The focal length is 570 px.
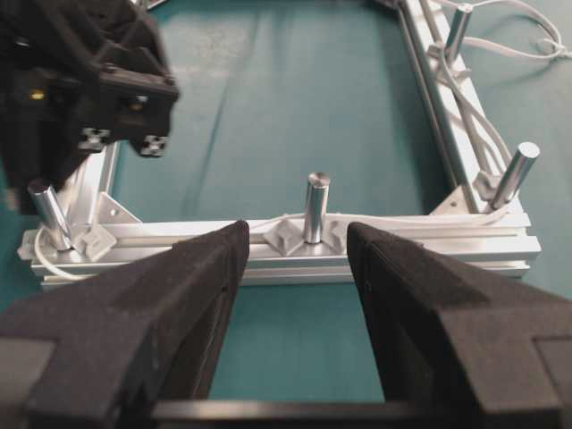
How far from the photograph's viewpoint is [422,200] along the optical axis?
15.96 inches

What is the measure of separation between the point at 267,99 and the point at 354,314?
8.16 inches

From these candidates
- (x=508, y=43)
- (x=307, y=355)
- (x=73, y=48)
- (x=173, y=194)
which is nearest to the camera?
(x=73, y=48)

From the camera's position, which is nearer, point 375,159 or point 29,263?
point 29,263

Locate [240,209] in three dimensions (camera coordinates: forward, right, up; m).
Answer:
(0.397, -0.025, 0.001)

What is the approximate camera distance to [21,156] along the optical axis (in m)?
0.289

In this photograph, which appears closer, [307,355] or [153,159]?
[307,355]

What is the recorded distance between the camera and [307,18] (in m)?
0.550

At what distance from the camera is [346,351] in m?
0.331

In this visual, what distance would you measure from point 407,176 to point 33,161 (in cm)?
25.6

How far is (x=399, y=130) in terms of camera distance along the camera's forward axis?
452 millimetres

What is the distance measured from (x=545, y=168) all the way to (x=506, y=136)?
0.040 meters

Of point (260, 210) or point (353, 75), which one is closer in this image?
point (260, 210)

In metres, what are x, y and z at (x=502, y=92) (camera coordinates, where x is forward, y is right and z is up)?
(0.484, 0.194, 0.101)

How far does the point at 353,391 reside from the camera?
316 millimetres

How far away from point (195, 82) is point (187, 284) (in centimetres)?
41.3

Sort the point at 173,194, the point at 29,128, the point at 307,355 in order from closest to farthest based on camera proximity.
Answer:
the point at 29,128
the point at 307,355
the point at 173,194

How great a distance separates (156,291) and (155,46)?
0.235 meters

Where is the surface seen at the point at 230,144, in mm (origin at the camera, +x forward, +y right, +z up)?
(438, -35, 51)

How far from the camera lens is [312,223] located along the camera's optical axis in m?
0.333

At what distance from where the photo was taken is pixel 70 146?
0.938 ft

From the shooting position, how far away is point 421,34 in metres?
0.496
